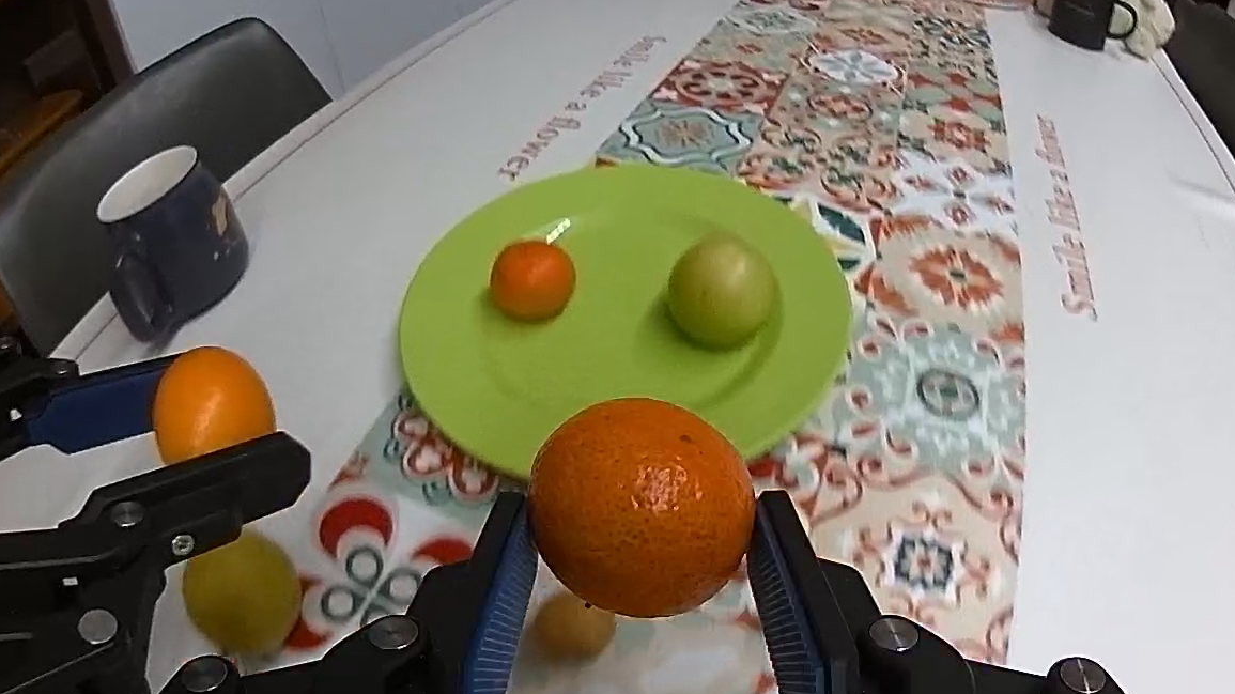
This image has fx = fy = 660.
Which is closer: the orange at (641,495), the dark mug at (171,226)? The orange
What depth would a depth sensor at the camera report for the green apple? Give it in mm. No need to be exact. 289mm
Find the true width of the orange at (641,495). Give it in mm. No need to be exact. 38mm
For a two-finger grasp, how wide is the green apple? Give it in mm. No need to be exact. 50mm
Could you estimate how far the green plate is from the camera? Give it in mm. No need to be exact. 296mm
